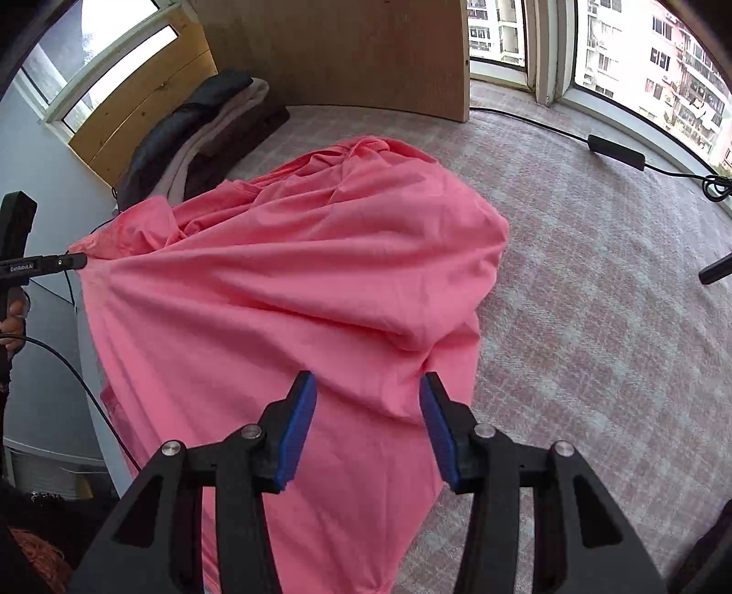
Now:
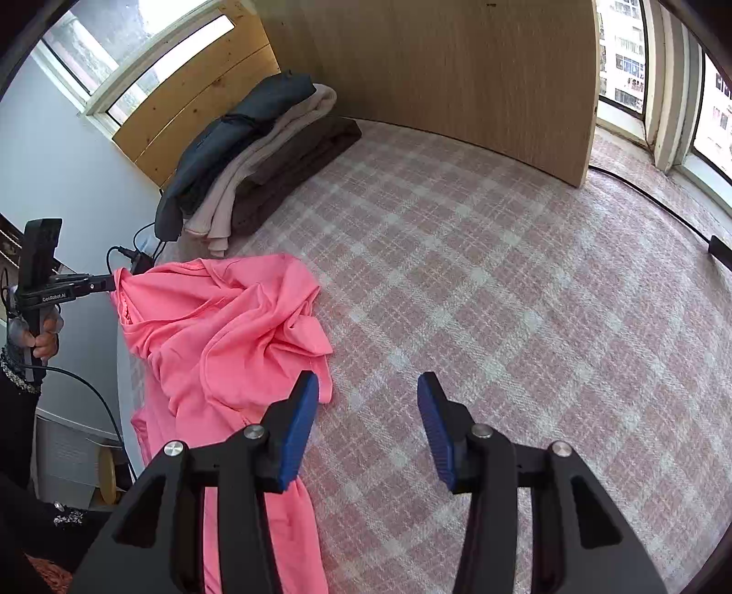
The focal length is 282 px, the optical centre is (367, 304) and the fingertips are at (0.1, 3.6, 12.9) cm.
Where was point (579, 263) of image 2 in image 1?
[464, 165]
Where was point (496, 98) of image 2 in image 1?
[393, 69]
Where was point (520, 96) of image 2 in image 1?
[410, 64]
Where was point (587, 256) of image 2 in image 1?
[471, 160]
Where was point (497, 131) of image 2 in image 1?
[396, 94]
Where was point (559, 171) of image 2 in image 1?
[445, 112]
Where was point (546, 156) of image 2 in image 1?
[434, 104]
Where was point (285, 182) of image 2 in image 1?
[229, 156]
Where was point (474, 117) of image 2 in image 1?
[378, 86]
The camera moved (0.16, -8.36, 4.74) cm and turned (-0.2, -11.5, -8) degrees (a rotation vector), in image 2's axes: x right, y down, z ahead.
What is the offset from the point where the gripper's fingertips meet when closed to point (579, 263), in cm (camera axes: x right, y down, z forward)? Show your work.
Same point in image 1: (464, 165)
Lens distortion: too large to triangulate
Depth by eye ≈ 15.4 cm
Right of the camera ≈ 14.8 cm
Down from the camera ≈ -2.9 cm
From the fingertips = (right, down, depth) − fingertips = (14.8, -2.9, 15.4) − (0.1, 3.6, 12.9) = (14.7, -6.5, 2.5) cm
If I closed now, would that point be between the fingertips? no
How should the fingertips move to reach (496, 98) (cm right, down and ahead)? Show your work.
Same point in image 1: (393, 69)
Lens distortion: too large to triangulate
Depth by eye ≈ 17.6 cm
Right of the camera ≈ 11.2 cm
Down from the camera ≈ -17.9 cm
From the fingertips = (right, down, depth) − fingertips = (11.2, -17.9, 17.6) − (0.1, 3.6, 12.9) = (11.1, -21.5, 4.7) cm
If I closed now, would that point be between the fingertips? no
